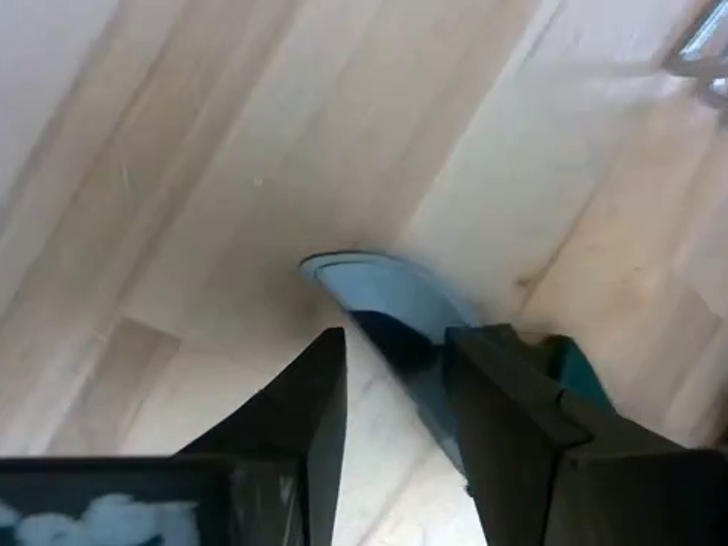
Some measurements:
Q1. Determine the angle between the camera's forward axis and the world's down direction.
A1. Around 28 degrees

